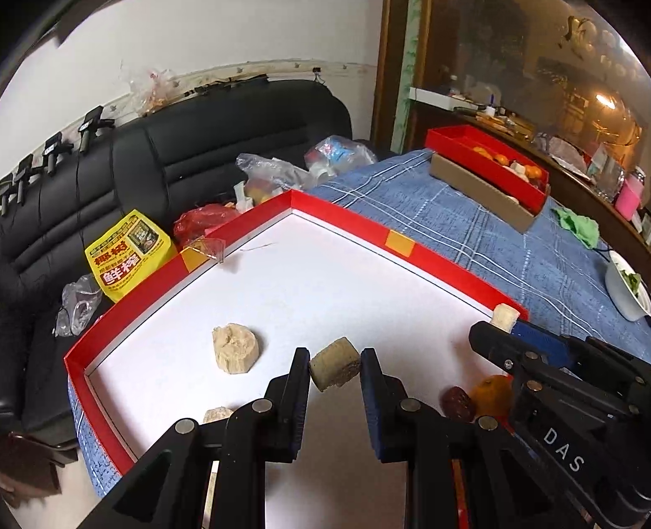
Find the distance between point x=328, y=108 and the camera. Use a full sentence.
Point x=328, y=108 is at a depth of 104.1 centimeters.
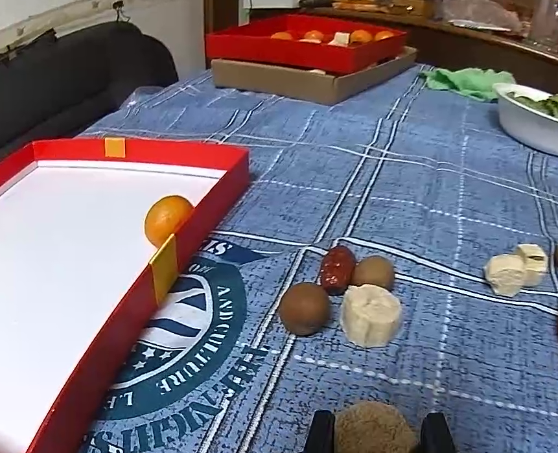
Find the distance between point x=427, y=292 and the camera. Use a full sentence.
Point x=427, y=292 is at a depth of 20.4 centimeters.
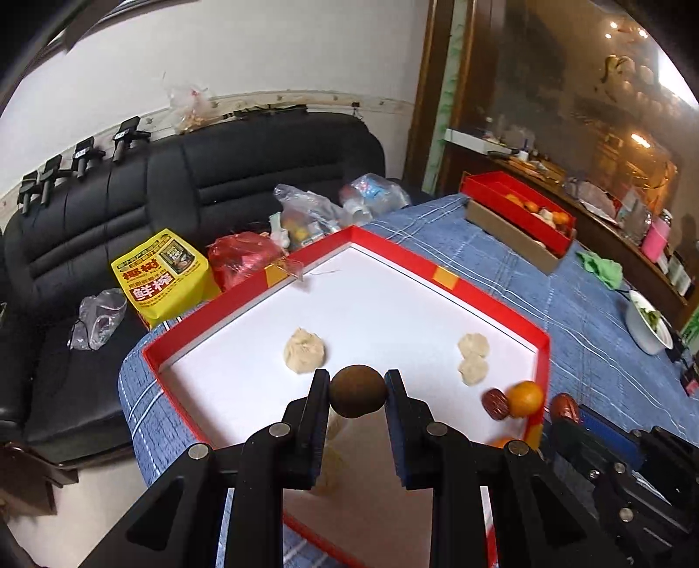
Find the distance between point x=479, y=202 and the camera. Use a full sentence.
Point x=479, y=202 is at a depth of 44.7 centimeters.
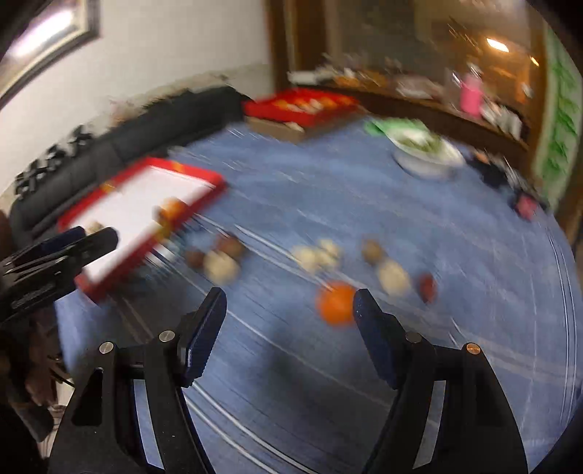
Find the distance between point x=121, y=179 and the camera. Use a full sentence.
Point x=121, y=179 is at a depth of 37.8 centimeters.
